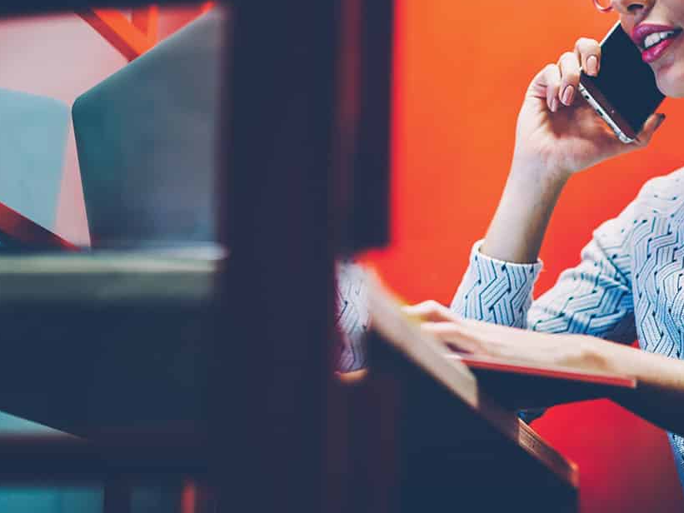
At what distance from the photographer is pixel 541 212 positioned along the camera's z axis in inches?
46.8

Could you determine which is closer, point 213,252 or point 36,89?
point 213,252

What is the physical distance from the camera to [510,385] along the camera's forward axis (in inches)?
23.7

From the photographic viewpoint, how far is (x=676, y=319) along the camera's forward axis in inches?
42.4

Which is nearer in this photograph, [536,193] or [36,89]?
[536,193]

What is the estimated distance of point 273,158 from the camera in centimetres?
32

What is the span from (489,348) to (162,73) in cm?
75

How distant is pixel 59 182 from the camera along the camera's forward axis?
1.53 m

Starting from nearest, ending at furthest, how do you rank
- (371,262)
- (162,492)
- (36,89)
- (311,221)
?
(311,221), (371,262), (36,89), (162,492)

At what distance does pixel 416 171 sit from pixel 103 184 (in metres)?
0.64

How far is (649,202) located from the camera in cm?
126

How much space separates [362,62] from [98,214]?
37.7 inches

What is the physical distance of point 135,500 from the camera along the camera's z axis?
1.83 metres

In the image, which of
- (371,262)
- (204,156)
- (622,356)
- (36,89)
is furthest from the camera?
(36,89)

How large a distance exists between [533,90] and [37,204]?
90 centimetres

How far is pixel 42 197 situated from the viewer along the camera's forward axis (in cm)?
148

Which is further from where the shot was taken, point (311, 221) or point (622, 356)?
point (622, 356)

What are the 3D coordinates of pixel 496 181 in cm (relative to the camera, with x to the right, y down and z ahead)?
(31, -15, 155)

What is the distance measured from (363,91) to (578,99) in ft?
3.31

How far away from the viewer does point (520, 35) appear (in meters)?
1.56

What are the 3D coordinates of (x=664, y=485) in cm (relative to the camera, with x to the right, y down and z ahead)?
(60, 42, 144)

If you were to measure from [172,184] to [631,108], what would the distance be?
2.37 ft

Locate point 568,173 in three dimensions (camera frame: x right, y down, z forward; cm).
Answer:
(36, -13, 121)
